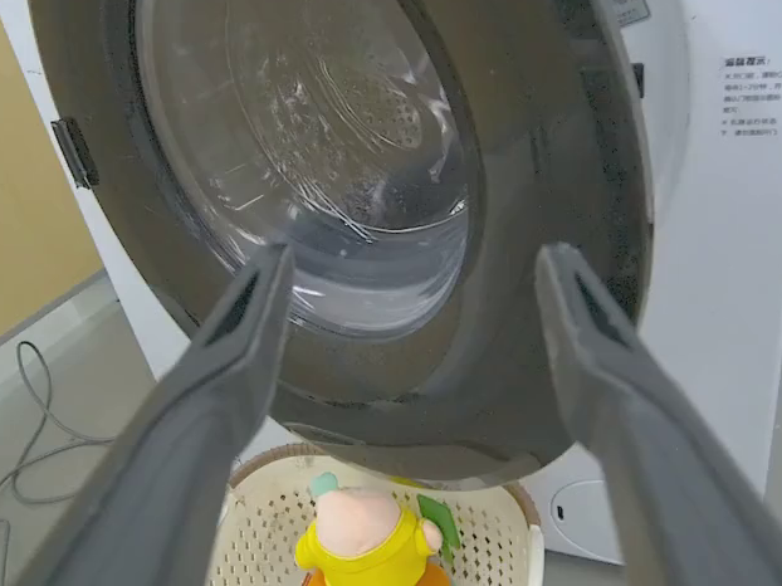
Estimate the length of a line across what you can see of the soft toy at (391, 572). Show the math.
True span ≈ 14.0 cm
Endpoints: (303, 568), (446, 575)
Span in the image = √((446 − 303)² + (575 − 568)²) = 143 px
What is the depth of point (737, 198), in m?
0.372
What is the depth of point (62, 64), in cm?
48.7
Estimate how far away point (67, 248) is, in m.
1.202
